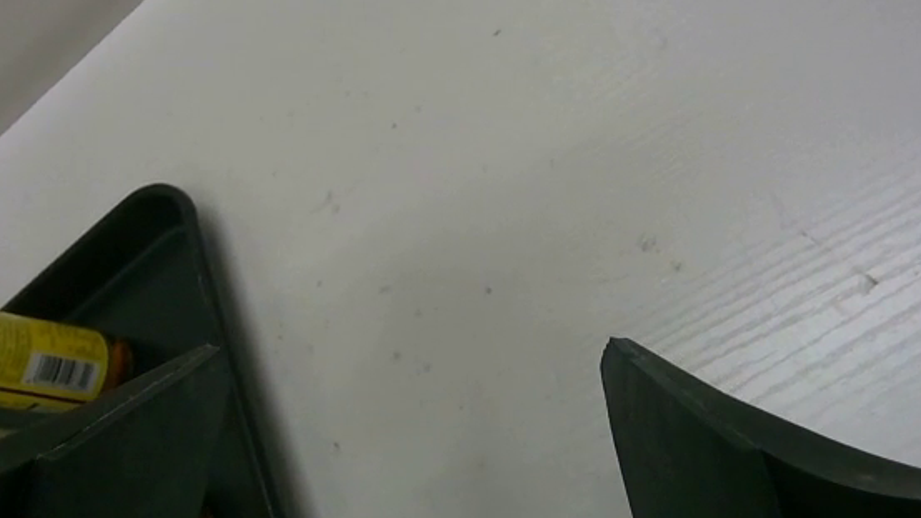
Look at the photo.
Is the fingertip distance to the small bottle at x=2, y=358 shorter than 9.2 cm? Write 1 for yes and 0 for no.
0
